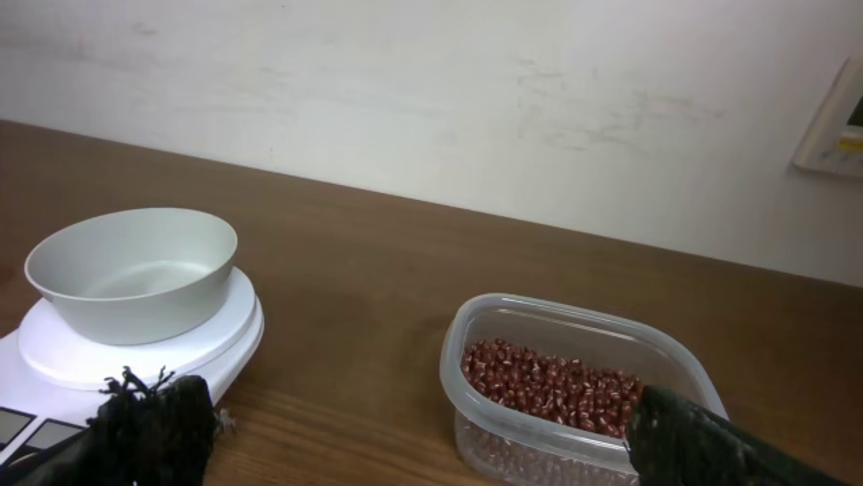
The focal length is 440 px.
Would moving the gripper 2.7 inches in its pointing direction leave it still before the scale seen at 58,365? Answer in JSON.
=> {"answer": true}
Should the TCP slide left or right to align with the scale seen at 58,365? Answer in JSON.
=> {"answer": "left"}
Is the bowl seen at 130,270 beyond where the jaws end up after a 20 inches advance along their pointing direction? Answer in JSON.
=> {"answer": false}
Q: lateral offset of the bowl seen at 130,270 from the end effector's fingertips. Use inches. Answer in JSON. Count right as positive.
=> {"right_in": -9.1}
